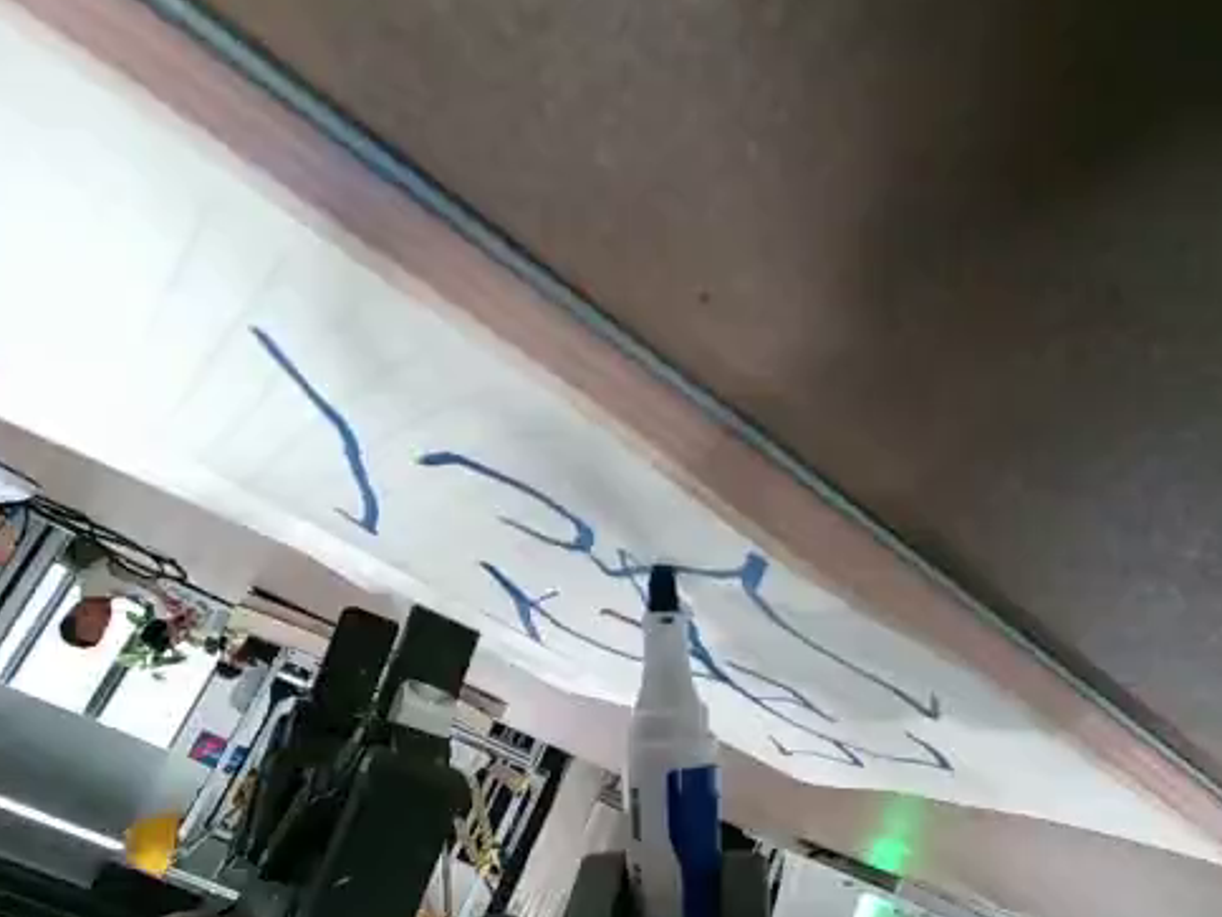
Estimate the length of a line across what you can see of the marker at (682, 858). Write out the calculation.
Actual size ≈ 1.3 cm
Edge pixels: (627, 858), (718, 858)
Apparent size = 718 - 627 = 91 px
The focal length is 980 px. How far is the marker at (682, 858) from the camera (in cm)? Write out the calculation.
Depth = focal length × actual size / apparent size = 980 × 1.3 / 91 = 14.0 cm
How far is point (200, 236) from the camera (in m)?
0.10
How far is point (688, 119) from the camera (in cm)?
6.3
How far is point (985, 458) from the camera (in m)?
0.09
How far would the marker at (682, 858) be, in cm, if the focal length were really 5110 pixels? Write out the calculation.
Depth = focal length × actual size / apparent size = 5110 × 1.3 / 91 = 73.0 cm
